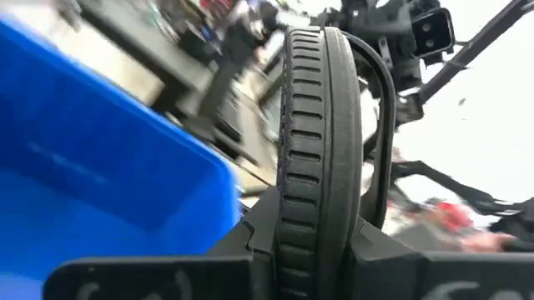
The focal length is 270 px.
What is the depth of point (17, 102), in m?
0.366
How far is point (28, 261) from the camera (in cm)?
32.7
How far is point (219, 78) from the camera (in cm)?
60.4
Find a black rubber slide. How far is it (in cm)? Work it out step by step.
Pixel: (319, 153)
Opposite edges: (279, 161), (360, 166)
Size in the image = √((360 − 279)² + (166 − 161)²) = 81 px
Real size ≈ 2.0 cm
Depth = focal length × real size ÷ size in the image = 270 × 2.0 ÷ 81 = 6.7 cm
